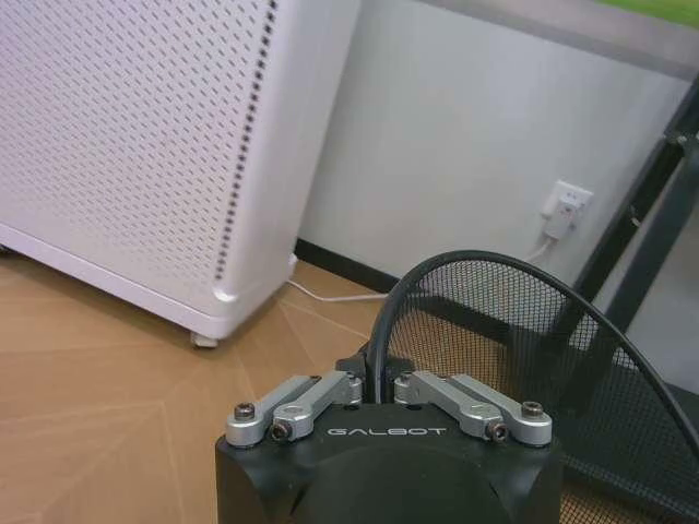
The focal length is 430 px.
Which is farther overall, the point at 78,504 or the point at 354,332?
the point at 354,332

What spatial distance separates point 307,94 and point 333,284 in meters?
0.58

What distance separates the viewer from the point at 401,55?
0.98 meters

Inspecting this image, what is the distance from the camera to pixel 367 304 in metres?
1.13

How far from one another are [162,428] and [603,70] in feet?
3.46

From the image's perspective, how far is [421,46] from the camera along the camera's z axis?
0.96m

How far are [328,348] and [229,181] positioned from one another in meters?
0.43

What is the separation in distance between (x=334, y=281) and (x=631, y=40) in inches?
33.32

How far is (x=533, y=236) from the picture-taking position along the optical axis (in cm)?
103.5

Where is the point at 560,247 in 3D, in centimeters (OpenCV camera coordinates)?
(50.4, -5.1, 102.5)

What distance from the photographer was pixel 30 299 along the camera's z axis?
0.77 metres

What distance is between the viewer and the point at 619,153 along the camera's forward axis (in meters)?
0.93

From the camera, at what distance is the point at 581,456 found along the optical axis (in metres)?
0.70

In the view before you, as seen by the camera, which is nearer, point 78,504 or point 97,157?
point 78,504

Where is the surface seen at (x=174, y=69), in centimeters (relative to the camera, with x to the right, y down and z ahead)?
(-24.0, -27.2, 58.3)

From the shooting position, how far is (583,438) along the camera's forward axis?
724mm

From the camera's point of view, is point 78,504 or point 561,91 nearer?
point 78,504

